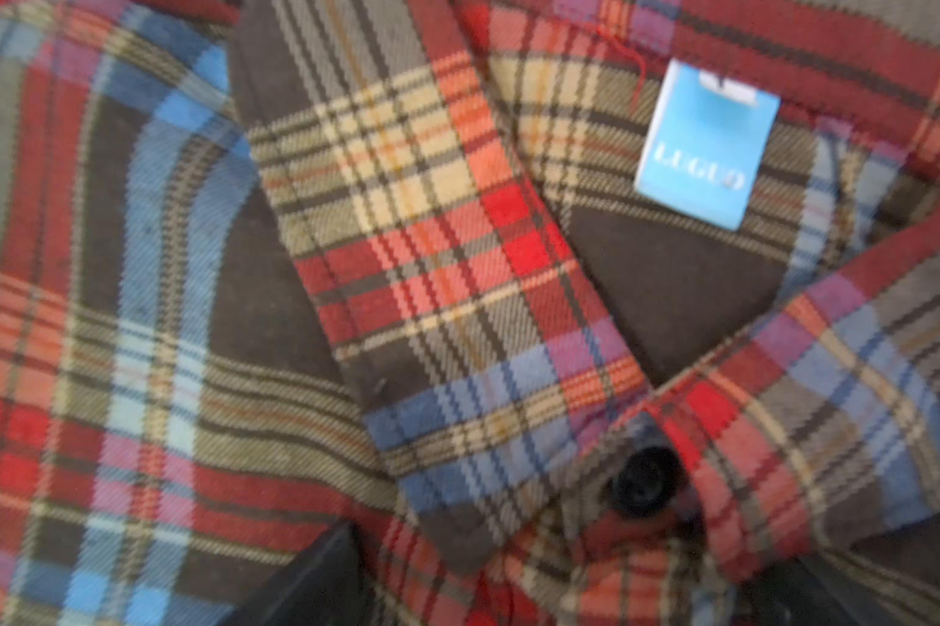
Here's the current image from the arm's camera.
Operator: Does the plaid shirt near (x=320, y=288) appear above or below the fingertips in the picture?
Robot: Above.
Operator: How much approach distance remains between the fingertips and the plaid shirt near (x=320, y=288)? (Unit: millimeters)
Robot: 10 mm.
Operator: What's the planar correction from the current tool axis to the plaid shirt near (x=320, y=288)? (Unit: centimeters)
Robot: Left: 4.0 cm; up: 5.6 cm.
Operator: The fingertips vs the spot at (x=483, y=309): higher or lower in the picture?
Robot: Lower.
